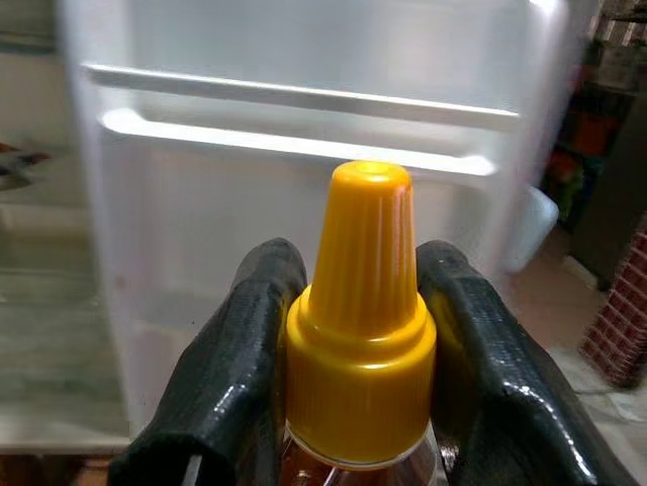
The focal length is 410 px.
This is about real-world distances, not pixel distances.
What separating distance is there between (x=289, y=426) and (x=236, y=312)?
0.024 meters

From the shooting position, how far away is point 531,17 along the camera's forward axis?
287mm

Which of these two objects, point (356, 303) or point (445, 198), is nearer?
point (356, 303)

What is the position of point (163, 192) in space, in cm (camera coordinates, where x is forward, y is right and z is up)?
(35.4, -14.2, 4.1)

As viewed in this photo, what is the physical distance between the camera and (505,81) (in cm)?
31.0

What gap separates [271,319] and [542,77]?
319mm

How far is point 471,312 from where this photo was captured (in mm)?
69

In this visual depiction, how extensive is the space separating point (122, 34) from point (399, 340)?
1.061 ft

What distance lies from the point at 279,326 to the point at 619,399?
1.485 meters

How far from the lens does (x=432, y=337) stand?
0.235ft

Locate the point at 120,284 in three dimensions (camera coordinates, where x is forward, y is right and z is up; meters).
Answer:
(0.353, -0.178, -0.039)

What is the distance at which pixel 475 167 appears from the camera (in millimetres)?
300

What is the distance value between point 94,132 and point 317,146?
0.542ft

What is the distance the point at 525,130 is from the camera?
291 millimetres

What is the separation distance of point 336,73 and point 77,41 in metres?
0.184

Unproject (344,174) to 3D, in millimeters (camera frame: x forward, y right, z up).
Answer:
(64, 3, 10)

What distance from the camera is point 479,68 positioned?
30.9 centimetres

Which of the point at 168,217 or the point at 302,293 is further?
the point at 168,217

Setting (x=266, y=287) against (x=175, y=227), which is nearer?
(x=266, y=287)

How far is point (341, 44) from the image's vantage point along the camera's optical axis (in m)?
0.312

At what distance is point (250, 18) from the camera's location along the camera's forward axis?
0.307 m
